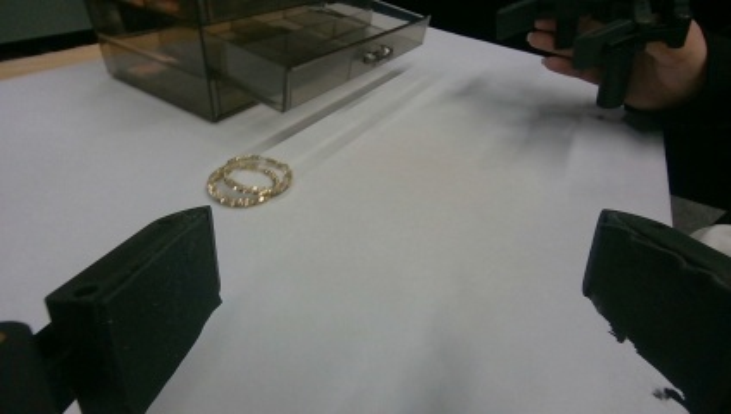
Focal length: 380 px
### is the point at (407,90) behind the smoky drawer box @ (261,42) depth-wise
yes

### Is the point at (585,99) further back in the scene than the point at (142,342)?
yes

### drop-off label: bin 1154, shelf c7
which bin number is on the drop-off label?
the label says bin 1154.

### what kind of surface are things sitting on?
a plain white tabletop

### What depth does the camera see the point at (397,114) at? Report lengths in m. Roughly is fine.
0.34 m.

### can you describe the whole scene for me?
two gold, twisted-looking rings lie overlapping on a white surface between a pair of dark gripper jaws. behind them is a see-through smoky box with a drawer pulled open. at the upper right, a hand is holding something black.

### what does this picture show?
a gripper's view of a white tabletop with a pair of shiny gold hoops, a tinted clear drawer unit, and someone's hand holding a black object.

